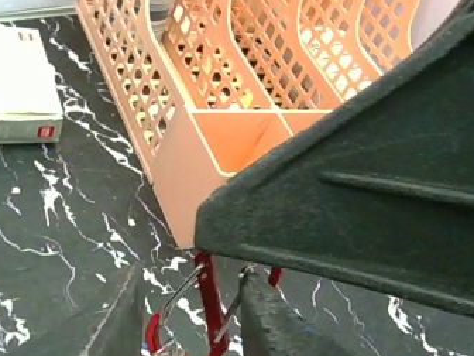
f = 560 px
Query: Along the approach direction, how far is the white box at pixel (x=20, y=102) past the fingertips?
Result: 256 mm
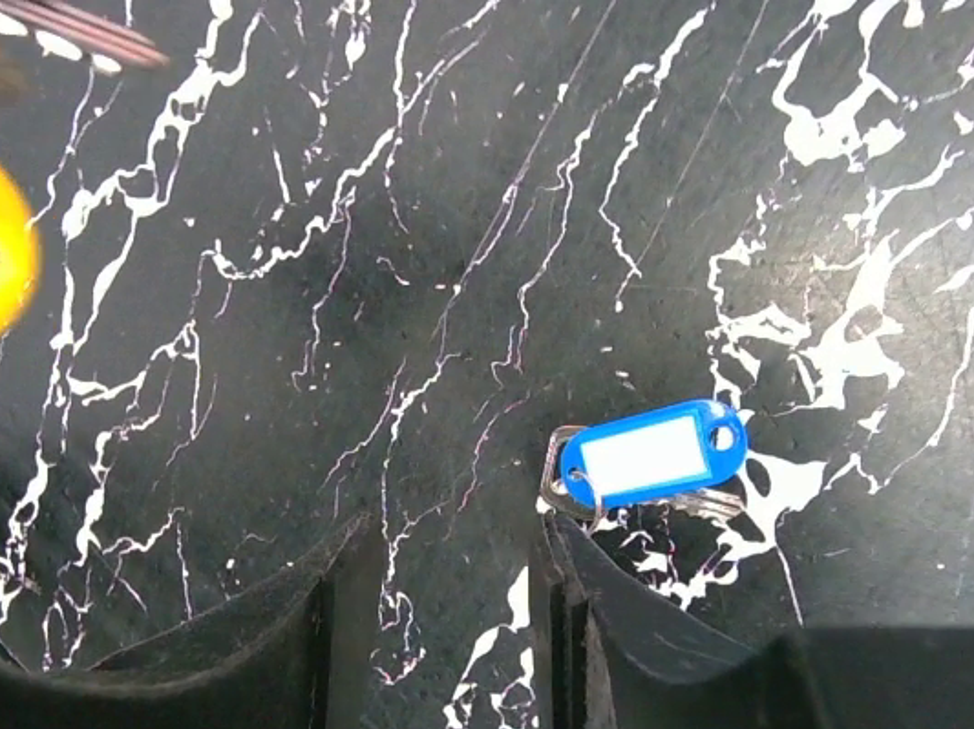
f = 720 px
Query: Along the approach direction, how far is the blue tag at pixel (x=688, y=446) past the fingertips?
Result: 32 mm
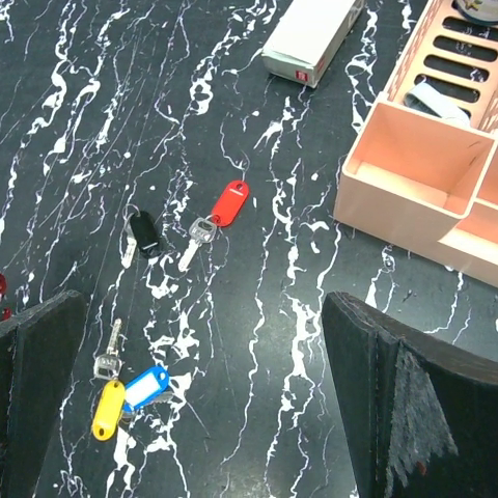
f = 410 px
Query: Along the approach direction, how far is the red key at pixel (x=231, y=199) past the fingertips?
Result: 196 mm
